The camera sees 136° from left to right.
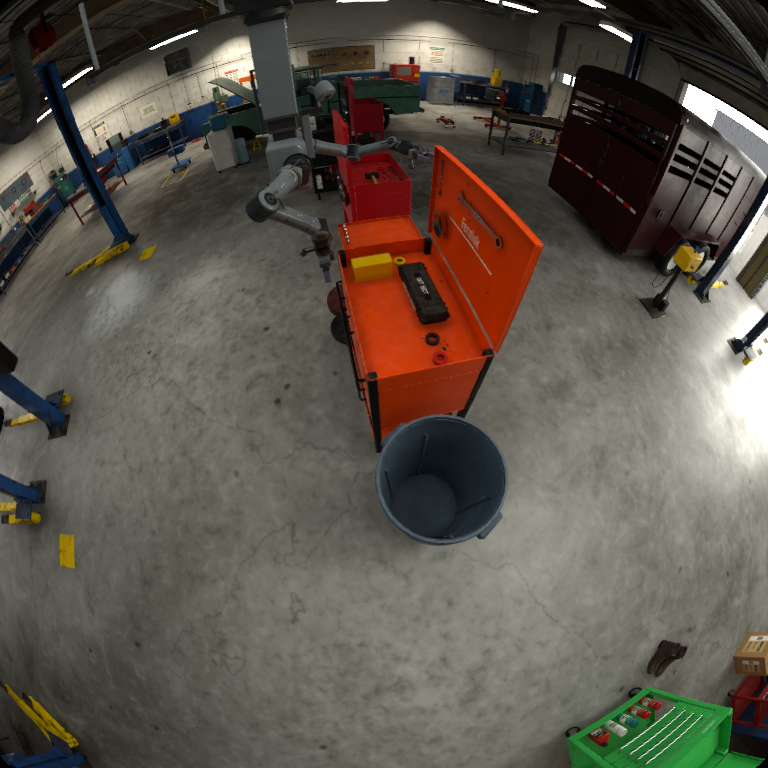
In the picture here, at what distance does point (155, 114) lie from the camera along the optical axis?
5712mm

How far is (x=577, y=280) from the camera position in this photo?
9.813 ft

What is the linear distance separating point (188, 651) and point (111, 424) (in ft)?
6.699

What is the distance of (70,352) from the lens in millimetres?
2668

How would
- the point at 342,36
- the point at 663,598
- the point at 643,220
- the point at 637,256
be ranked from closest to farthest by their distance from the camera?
1. the point at 663,598
2. the point at 643,220
3. the point at 637,256
4. the point at 342,36

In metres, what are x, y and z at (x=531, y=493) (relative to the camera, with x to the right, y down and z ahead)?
(0.991, 0.736, 1.927)

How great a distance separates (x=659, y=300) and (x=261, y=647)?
4897 millimetres

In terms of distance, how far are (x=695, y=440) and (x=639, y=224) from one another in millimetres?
2418

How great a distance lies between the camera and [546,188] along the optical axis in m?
4.196

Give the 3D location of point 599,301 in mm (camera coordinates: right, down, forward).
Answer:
(2304, -882, 2838)

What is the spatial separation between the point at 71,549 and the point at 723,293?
9.216 meters

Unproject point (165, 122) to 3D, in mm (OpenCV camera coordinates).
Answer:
(-4781, -5722, 4209)

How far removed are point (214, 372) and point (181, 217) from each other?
3486 mm

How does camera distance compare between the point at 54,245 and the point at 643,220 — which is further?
the point at 54,245

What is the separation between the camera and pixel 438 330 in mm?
1440

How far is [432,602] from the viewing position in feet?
5.279

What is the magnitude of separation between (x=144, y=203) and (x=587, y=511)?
8.330 m

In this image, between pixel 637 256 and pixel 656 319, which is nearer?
pixel 656 319

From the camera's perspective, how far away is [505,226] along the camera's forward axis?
0.933m

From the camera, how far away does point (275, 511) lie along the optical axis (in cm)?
190.4

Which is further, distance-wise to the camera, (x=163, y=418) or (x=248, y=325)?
(x=248, y=325)

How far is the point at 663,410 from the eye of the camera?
218.2 cm

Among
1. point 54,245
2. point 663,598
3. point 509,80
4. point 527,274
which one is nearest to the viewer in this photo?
point 527,274
